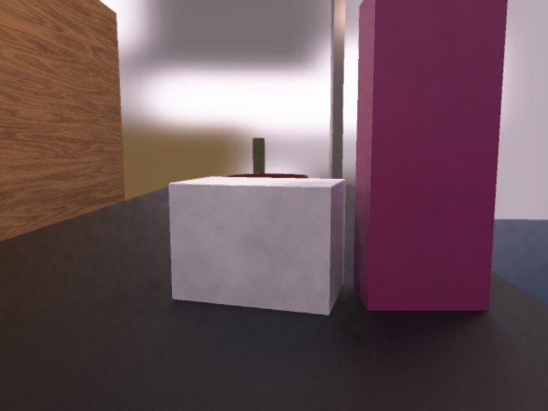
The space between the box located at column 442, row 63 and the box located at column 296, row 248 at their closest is 0.8 cm.
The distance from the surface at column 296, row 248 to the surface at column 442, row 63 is 16.1 cm.
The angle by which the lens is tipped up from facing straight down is 83 deg.
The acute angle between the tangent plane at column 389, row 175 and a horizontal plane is 90 deg.
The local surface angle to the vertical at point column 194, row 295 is 0 deg.
